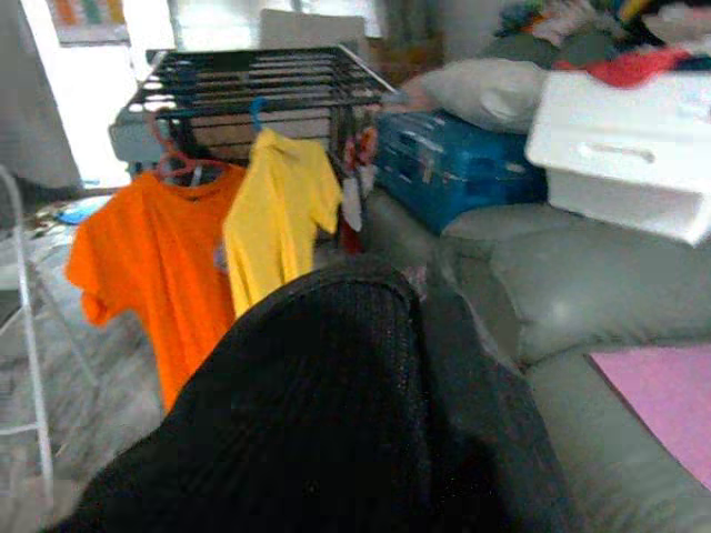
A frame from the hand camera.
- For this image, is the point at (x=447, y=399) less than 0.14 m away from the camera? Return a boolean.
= true
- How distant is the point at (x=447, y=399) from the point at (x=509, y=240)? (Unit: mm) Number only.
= 855
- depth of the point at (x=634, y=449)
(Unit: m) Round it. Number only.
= 0.60
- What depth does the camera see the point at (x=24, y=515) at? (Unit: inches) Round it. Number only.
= 38
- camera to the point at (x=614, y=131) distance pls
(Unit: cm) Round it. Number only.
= 84
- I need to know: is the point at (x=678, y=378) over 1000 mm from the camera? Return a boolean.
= false
